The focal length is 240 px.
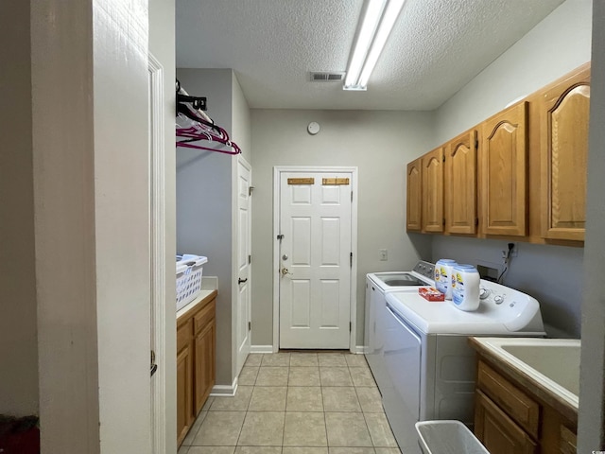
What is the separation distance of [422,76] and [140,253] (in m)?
2.52

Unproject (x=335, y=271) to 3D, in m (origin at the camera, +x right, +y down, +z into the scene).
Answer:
(0.38, 0.52, 2.77)

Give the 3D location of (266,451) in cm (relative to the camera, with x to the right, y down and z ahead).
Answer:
(-24, 146, 156)

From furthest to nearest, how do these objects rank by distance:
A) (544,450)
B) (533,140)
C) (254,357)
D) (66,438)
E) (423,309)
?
1. (254,357)
2. (423,309)
3. (533,140)
4. (544,450)
5. (66,438)

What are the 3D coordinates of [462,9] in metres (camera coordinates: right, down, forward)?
(0.96, -1.30, 1.43)

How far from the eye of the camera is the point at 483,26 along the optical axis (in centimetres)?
155

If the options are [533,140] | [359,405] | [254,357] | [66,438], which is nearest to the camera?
[66,438]

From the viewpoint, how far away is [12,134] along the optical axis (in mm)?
530

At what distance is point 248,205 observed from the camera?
8.50 ft

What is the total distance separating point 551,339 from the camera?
1253mm

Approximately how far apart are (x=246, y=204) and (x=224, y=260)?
2.39ft

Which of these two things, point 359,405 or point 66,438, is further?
point 359,405

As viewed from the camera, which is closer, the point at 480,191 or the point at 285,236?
the point at 480,191

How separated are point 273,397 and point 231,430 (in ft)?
1.37

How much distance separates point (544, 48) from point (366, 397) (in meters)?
2.77

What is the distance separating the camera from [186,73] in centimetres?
198

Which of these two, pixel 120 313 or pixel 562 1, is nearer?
pixel 120 313

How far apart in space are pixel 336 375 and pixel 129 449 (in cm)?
226

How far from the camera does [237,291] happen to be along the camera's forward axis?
214 centimetres

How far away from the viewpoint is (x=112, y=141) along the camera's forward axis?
0.39m

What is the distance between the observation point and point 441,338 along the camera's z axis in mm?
1287

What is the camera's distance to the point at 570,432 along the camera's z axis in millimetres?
784

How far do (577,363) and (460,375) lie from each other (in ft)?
1.57
